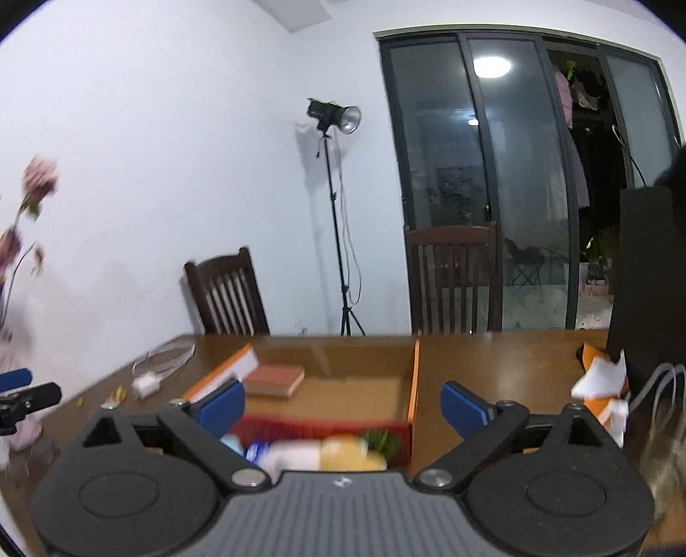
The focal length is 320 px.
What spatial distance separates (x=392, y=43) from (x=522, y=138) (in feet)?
3.611

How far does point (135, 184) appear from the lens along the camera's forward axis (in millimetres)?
778

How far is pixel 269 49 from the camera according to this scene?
4.698ft

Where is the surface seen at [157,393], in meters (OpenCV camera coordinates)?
(-0.395, 0.179, 0.573)

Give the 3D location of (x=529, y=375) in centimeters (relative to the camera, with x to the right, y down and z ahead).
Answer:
(31.9, 11.4, 47.5)

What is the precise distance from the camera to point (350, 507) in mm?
47

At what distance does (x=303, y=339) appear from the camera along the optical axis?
0.793 metres

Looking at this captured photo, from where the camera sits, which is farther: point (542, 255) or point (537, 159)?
point (542, 255)

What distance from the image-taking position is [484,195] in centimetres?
182.9

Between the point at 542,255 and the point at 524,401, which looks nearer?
the point at 524,401

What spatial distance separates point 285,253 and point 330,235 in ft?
1.437

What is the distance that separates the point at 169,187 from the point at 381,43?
1806 millimetres

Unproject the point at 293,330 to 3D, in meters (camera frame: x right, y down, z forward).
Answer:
(-0.291, 0.120, 1.789)

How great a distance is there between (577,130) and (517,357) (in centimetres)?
277.5

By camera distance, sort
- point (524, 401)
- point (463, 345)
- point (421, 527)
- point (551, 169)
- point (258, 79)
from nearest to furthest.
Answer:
point (421, 527), point (524, 401), point (463, 345), point (258, 79), point (551, 169)

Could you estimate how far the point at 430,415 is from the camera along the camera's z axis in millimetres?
430

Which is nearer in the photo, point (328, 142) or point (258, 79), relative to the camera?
point (258, 79)

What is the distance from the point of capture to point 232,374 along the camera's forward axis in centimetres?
53.6

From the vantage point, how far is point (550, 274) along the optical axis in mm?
1852

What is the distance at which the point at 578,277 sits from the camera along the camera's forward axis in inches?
67.15

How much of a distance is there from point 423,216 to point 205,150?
1.407m

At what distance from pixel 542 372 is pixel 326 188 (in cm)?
180.0

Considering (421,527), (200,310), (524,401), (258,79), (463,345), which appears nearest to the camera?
(421,527)
